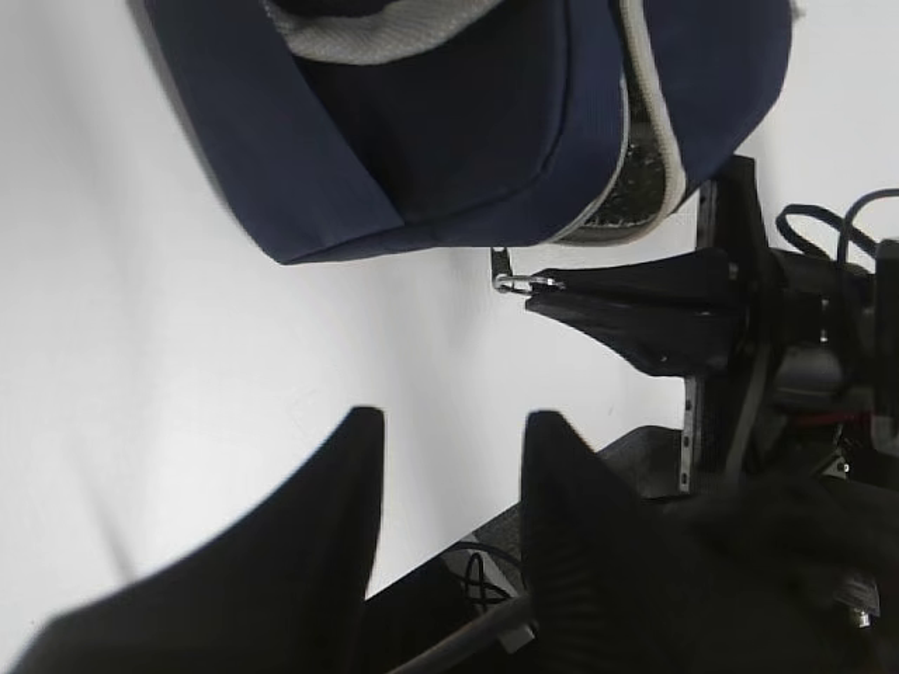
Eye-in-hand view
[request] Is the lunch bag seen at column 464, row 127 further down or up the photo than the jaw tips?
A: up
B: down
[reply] A
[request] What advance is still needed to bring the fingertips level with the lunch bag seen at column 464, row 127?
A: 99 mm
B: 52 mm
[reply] A
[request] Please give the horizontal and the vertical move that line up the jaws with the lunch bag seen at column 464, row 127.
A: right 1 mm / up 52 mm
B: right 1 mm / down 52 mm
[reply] A
